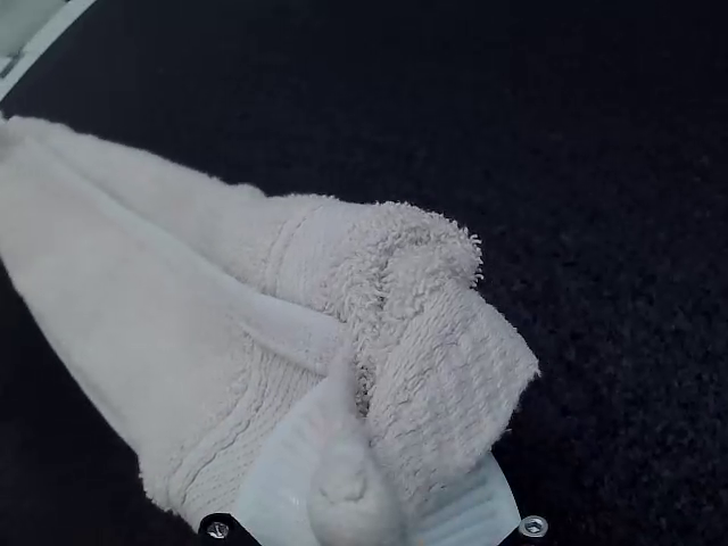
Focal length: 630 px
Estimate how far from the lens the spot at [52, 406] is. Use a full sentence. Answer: Along the camera's viewing axis, the spot at [52, 406] is 10 inches out.
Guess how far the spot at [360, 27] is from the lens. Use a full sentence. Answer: From the lens, the spot at [360, 27] is about 12 inches away.
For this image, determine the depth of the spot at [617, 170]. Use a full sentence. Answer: Measured from the camera, the spot at [617, 170] is 8 inches away.
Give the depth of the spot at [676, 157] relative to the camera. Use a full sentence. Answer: In this image, the depth of the spot at [676, 157] is roughly 7 inches.
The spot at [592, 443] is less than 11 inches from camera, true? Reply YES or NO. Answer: YES
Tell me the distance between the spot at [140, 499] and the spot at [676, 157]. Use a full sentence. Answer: In the real scene, the spot at [140, 499] and the spot at [676, 157] are separated by 9 inches, point to point.
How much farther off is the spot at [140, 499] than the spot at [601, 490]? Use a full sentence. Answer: Depth-wise, the spot at [140, 499] exceeds the spot at [601, 490] by 2 inches.
